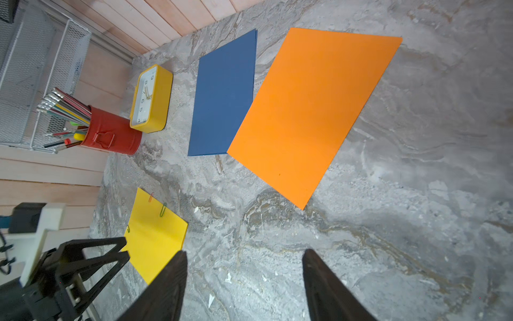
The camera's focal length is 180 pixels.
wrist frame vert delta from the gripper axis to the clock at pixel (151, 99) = up by 1.6 centimeters
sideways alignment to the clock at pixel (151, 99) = left by 22.6 centimeters
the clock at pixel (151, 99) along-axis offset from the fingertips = 36.9 centimeters
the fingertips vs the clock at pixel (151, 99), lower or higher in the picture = lower
